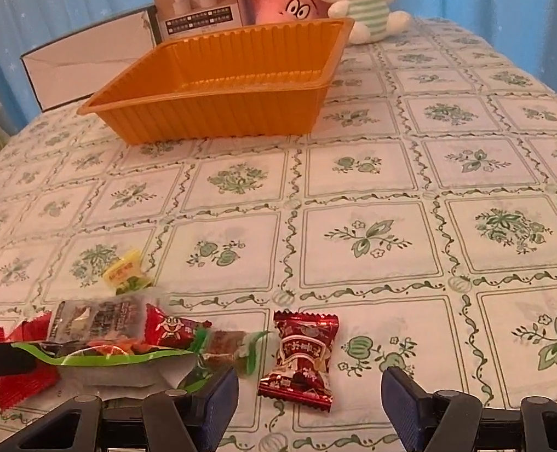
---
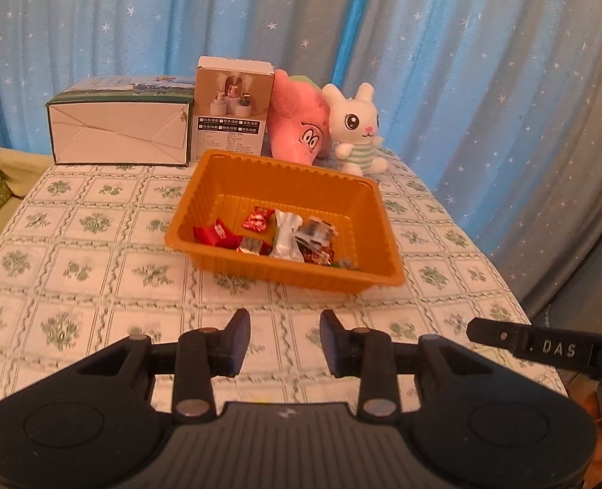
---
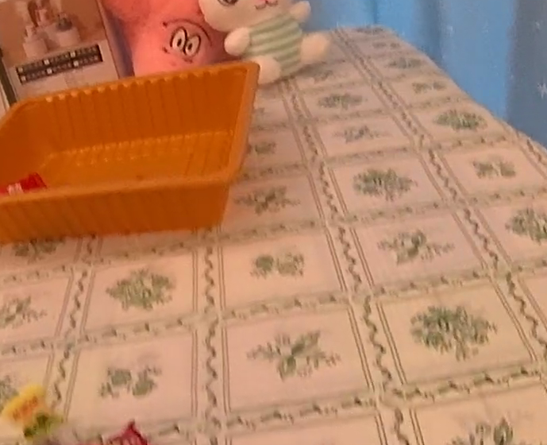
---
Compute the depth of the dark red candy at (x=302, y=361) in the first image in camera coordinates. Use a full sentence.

Relative to the camera, the dark red candy at (x=302, y=361) in the first image sits at a depth of 7.2 inches.

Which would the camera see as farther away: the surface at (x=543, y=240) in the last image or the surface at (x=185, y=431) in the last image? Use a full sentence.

Between the surface at (x=543, y=240) in the last image and the surface at (x=185, y=431) in the last image, the greater distance from the camera belongs to the surface at (x=543, y=240) in the last image.

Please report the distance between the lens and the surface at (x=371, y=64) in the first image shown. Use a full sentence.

From where the picture was taken, the surface at (x=371, y=64) in the first image shown is about 19.8 inches away.

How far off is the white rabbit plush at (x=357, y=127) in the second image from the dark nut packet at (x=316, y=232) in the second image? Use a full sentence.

Taking depth into account, the dark nut packet at (x=316, y=232) in the second image and the white rabbit plush at (x=357, y=127) in the second image are 10.3 inches apart.

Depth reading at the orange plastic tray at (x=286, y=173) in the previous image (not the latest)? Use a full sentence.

The orange plastic tray at (x=286, y=173) in the previous image (not the latest) is at a depth of 18.9 inches.

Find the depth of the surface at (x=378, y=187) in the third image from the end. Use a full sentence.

The camera depth at the surface at (x=378, y=187) in the third image from the end is 11.8 inches.

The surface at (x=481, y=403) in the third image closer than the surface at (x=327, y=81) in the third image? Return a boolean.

True

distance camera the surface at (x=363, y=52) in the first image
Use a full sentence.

The surface at (x=363, y=52) in the first image has a depth from the camera of 21.7 inches.

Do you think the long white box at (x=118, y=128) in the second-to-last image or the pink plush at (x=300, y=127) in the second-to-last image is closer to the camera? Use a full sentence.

Between the long white box at (x=118, y=128) in the second-to-last image and the pink plush at (x=300, y=127) in the second-to-last image, the one more in the foreground is the long white box.

